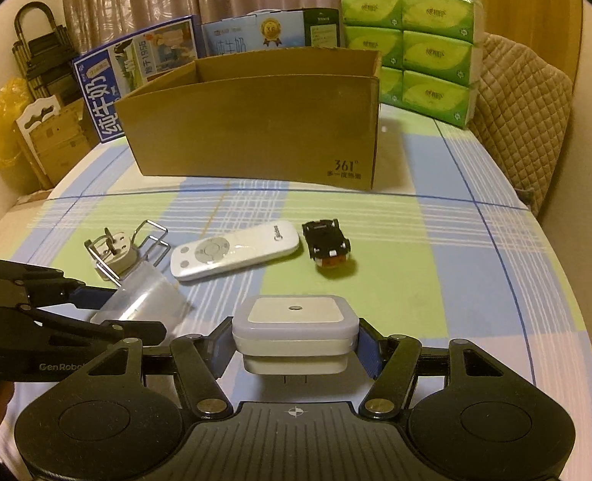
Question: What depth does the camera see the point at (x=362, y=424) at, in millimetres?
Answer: 49

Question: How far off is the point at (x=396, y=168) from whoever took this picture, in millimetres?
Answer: 336

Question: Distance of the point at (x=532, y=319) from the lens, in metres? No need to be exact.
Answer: 0.17

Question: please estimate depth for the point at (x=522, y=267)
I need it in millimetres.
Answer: 210

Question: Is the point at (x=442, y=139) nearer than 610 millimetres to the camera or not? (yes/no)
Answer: Yes.

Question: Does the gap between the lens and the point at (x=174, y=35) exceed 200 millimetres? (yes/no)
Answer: Yes.

